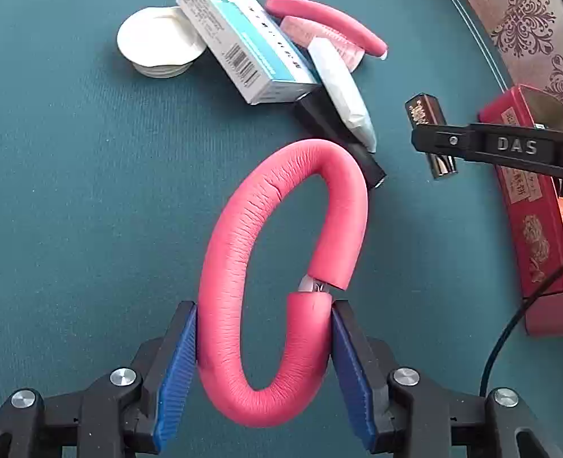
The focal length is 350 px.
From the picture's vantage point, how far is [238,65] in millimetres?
200

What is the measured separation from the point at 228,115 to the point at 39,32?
0.612 ft

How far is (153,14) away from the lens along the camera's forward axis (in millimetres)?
210

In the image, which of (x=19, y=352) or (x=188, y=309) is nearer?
(x=188, y=309)

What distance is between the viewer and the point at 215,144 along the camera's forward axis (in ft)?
0.725

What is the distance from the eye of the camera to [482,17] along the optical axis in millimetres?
403

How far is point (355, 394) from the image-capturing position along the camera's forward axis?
8.2cm

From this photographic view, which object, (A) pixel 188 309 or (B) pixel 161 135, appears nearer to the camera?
(A) pixel 188 309

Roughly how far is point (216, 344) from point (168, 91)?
0.186m

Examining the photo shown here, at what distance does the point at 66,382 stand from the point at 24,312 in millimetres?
47

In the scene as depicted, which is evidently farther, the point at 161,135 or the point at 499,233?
the point at 499,233

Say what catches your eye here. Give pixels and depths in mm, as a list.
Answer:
- teal woven table mat (39, 182): 179 mm
- round white lid (159, 41): 207 mm
- pink foam curler (266, 273): 209 mm

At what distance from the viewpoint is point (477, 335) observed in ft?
0.812

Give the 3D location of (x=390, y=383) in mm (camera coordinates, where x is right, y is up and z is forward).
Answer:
(28, -38, 78)

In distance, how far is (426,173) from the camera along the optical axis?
0.887 feet

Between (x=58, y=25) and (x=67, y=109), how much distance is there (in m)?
0.097

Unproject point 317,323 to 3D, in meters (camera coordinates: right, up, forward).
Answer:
(0.012, -0.031, 0.110)

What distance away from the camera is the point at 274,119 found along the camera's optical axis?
0.239m
